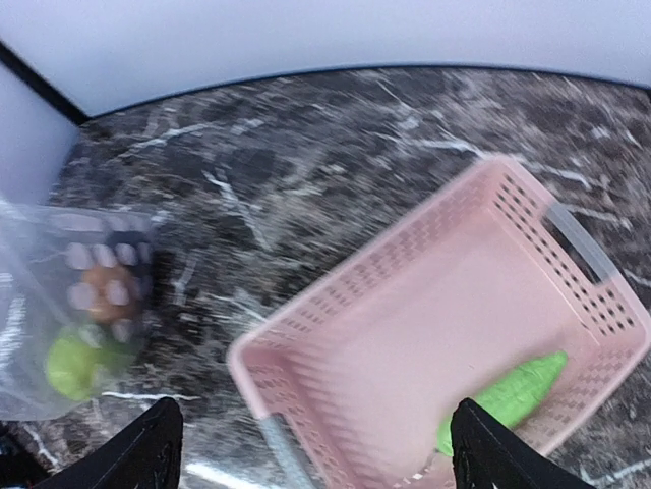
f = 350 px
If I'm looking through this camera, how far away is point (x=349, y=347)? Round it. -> 33 centimetres.
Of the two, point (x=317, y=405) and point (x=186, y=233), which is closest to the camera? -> Point (x=317, y=405).
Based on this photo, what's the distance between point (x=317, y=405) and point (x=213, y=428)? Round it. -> 13 centimetres.
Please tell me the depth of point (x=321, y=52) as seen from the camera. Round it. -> 47 centimetres.
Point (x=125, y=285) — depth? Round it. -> 37 centimetres.
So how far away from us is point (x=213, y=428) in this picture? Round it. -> 34 centimetres.
